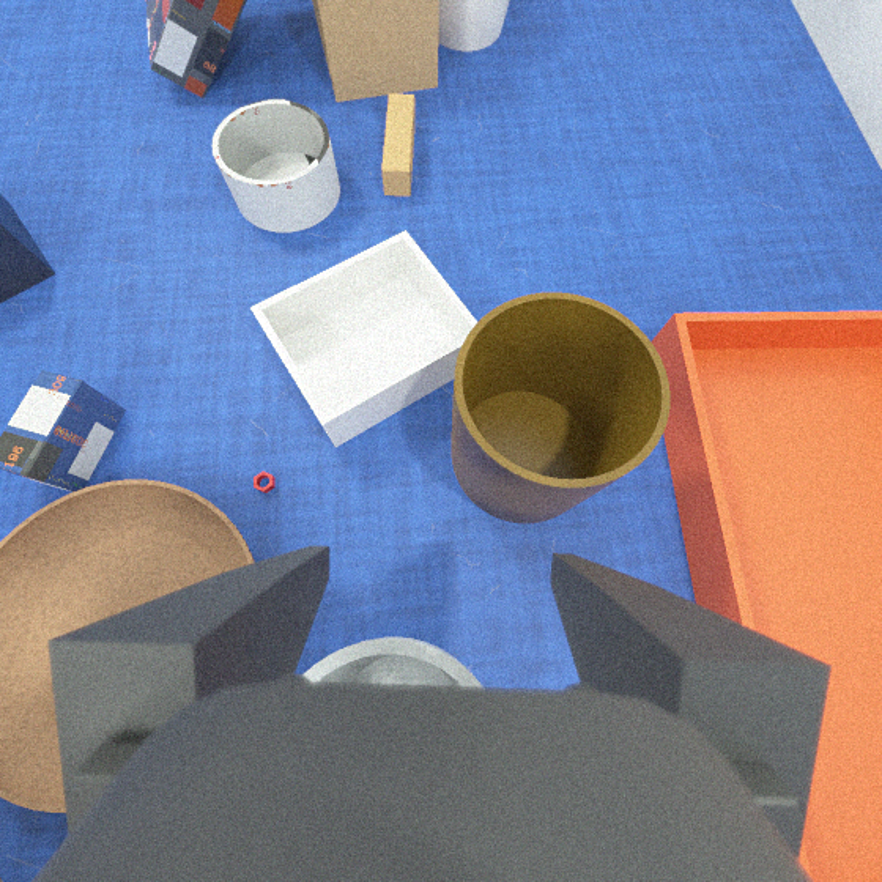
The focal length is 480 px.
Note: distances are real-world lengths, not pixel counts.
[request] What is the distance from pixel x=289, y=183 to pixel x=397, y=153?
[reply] About 76mm.
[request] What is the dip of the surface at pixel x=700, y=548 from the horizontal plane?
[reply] About 90 deg.
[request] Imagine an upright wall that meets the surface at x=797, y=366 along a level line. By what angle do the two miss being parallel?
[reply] About 90 deg.
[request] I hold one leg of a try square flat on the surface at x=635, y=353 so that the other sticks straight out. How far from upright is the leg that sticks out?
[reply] About 89 deg.
